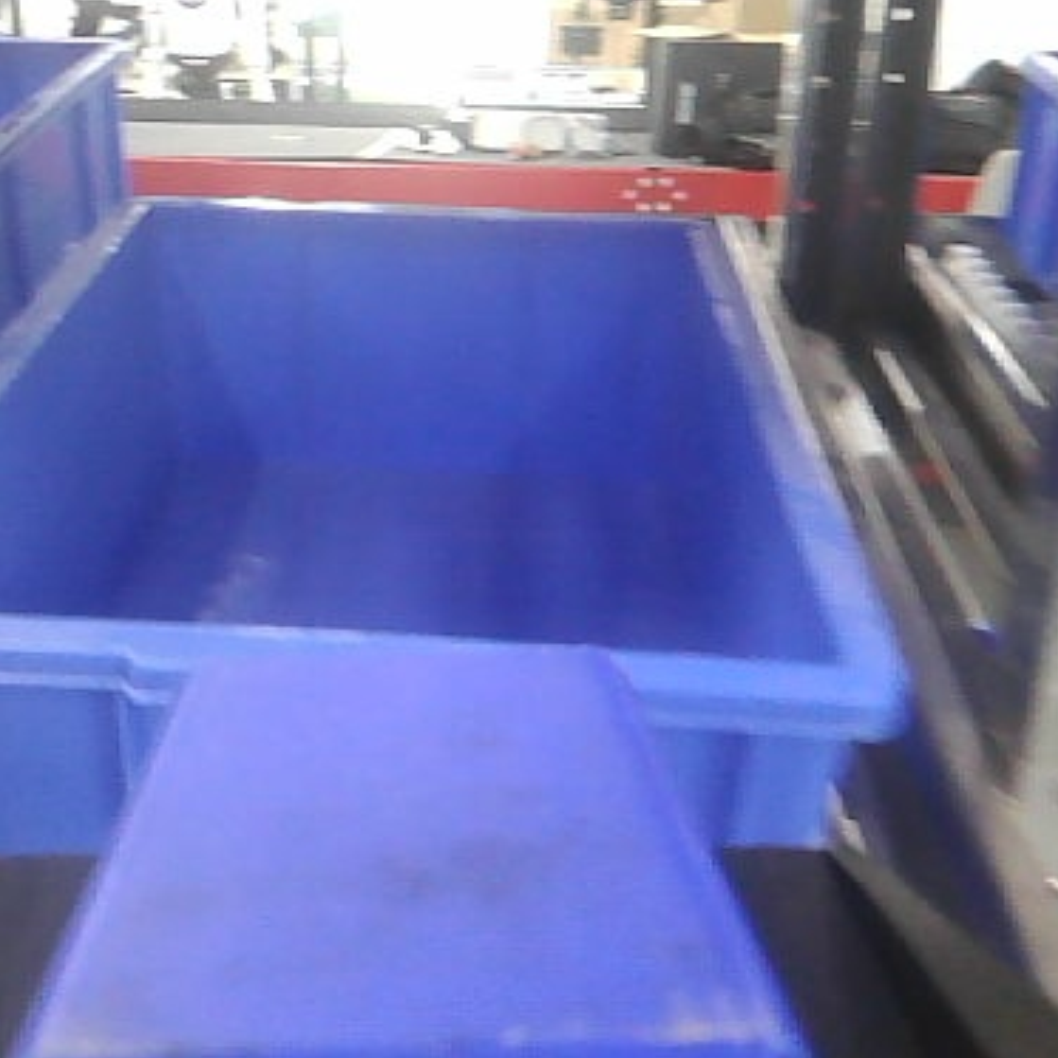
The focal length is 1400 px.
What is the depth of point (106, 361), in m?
0.725
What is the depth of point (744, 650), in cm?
57.3
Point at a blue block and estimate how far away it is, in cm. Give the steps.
Position in the image: (407, 923)
Edge pixels: (52, 967), (767, 967)
Size in pixels = 767 - 52 = 715 px
Real size: about 3.7 cm
Distance from the camera = focal length * real size / size in pixels = 1400 * 3.7 / 715 = 7.2 cm
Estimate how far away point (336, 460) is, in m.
0.851
